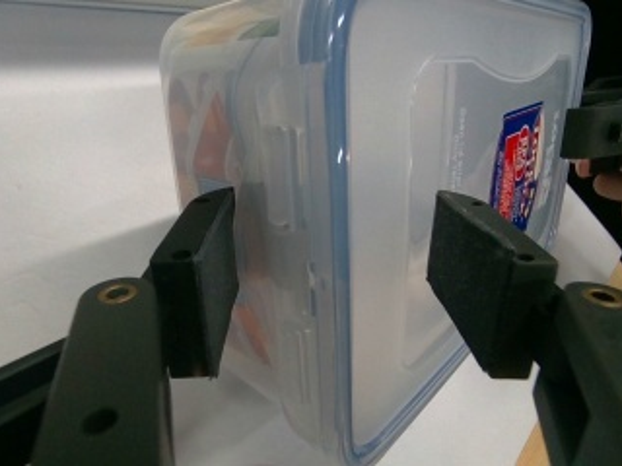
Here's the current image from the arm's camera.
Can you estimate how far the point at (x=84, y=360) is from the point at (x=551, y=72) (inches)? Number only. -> 8.5
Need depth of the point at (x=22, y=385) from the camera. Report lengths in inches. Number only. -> 2.6
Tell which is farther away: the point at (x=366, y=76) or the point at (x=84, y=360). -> point at (x=366, y=76)
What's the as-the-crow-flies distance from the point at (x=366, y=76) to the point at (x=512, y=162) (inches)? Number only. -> 4.9
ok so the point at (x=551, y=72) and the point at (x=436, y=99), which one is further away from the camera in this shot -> point at (x=551, y=72)
